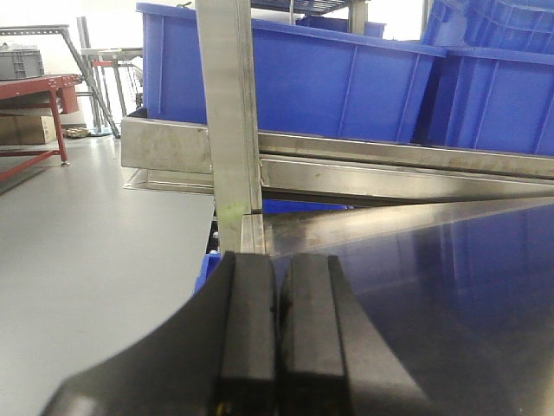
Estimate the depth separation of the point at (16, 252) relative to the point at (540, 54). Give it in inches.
59.7 inches
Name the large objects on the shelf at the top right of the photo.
They are blue plastic bins.
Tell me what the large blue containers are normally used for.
They are normally used for storing and carrying items.
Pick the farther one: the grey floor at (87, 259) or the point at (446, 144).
The grey floor at (87, 259)
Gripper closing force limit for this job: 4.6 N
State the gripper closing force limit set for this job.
4.6 N
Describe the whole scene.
This looks like an indoor workshop or warehouse, with large blue containers on a metal rack above a shiny, reflective surface. A table with a red frame stands on a grey floor at the left, with more equipment behind it. Dark gripper fingers reach in from the bottom of the view.
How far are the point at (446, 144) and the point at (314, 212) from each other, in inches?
10.4 inches
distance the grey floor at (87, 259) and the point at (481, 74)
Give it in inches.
73.2 inches
